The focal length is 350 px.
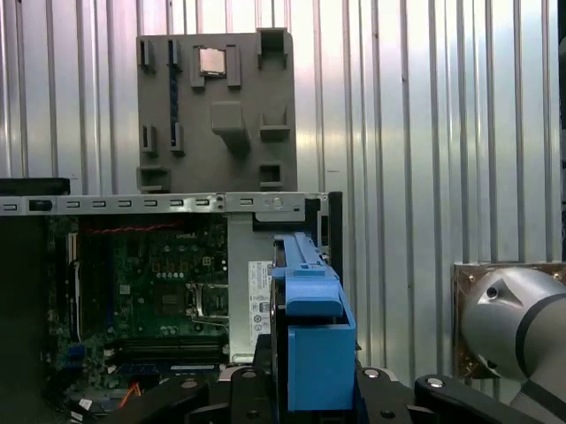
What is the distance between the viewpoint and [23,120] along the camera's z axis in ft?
1.536

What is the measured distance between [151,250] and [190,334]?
0.121 m

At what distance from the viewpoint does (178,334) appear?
457 mm

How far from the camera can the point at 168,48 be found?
1.447 ft

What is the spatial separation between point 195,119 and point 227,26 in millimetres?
137

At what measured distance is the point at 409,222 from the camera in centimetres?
48.3

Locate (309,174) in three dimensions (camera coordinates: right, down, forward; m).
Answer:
(0.039, -0.057, 0.478)

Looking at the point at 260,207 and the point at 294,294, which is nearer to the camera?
the point at 294,294

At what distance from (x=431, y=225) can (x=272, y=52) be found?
319mm

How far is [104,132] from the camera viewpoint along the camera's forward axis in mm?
469

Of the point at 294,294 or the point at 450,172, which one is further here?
the point at 450,172

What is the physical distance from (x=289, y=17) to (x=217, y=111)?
0.239 m

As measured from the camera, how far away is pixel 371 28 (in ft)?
1.575

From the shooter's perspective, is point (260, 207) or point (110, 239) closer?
point (260, 207)

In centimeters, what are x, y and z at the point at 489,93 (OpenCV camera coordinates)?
(29.1, -17.2, 48.4)

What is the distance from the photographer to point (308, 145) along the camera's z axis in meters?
0.478

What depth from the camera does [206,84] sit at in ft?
1.523

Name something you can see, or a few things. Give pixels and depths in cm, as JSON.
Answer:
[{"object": "disk", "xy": [309, 328], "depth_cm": 10.7}]
